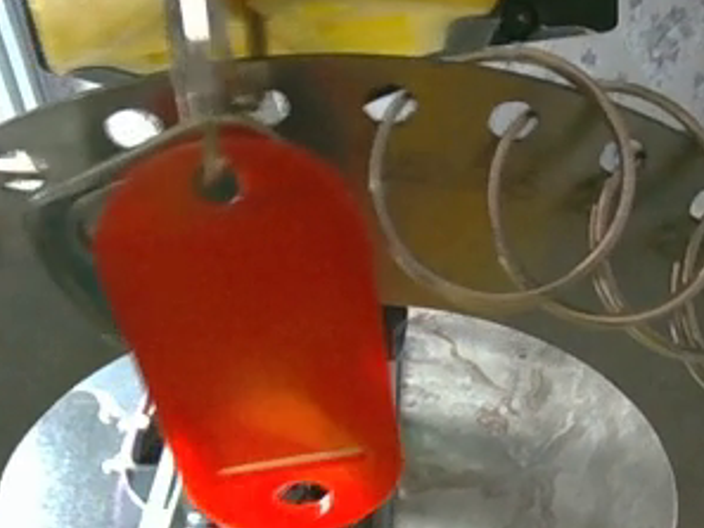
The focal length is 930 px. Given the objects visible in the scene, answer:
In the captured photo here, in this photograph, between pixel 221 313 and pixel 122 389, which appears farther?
pixel 122 389

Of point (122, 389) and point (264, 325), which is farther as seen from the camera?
point (122, 389)

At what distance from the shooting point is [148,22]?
8.4 cm

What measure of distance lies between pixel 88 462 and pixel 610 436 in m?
0.29

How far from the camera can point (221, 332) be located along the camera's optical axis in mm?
73

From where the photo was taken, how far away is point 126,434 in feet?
1.76

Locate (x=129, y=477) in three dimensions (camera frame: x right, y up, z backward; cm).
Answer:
(-12.1, -11.6, -51.4)

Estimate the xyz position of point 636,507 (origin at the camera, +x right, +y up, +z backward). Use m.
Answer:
(0.147, -0.126, -0.469)

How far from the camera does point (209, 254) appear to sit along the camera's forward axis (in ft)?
0.23

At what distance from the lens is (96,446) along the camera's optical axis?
0.53 metres

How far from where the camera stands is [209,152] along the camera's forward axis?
0.07 meters

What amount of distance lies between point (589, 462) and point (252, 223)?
46.0 centimetres

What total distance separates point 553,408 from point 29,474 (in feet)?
0.96

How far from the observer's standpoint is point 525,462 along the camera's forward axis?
498mm

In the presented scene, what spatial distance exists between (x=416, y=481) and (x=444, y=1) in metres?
0.43

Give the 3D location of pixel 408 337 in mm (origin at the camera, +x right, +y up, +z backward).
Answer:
(36, -46, -582)

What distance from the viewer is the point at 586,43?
2.260ft

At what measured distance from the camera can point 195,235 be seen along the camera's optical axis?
0.07 metres

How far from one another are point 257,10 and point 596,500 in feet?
1.46
